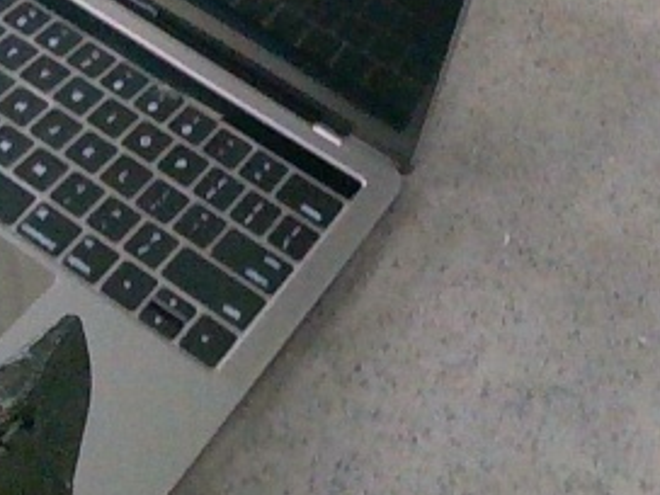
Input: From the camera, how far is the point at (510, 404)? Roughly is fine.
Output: It's about 38 cm away.
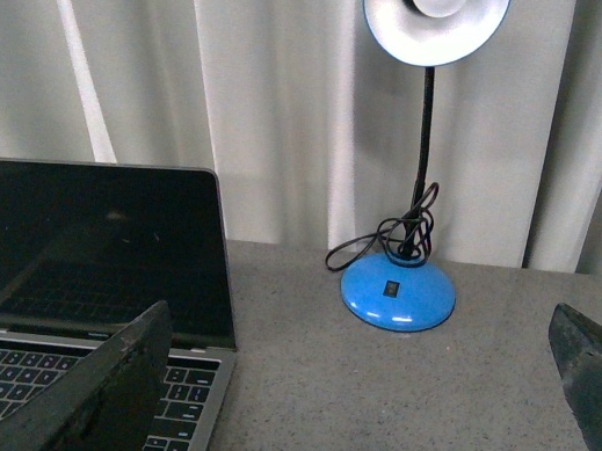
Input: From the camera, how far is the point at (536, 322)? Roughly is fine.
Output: It's about 52 cm away.
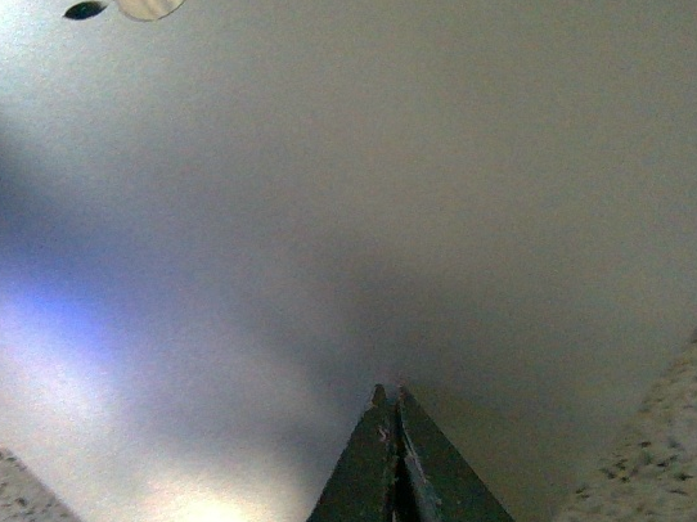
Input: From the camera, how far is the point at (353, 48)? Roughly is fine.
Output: It's about 12 cm away.
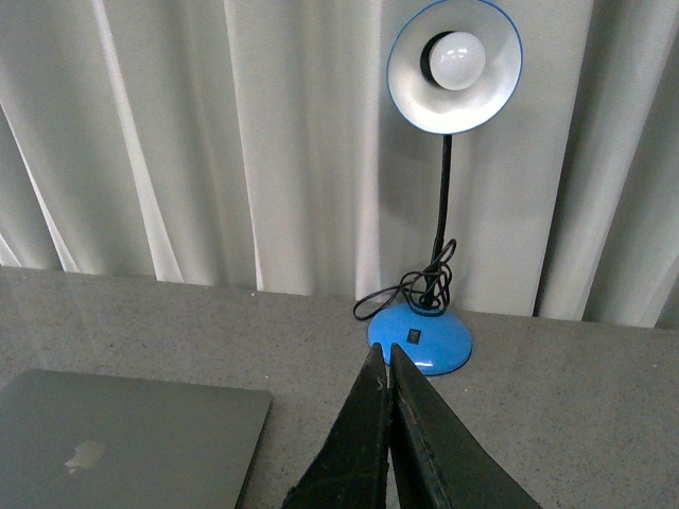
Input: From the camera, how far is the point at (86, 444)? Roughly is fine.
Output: It's about 41 cm away.
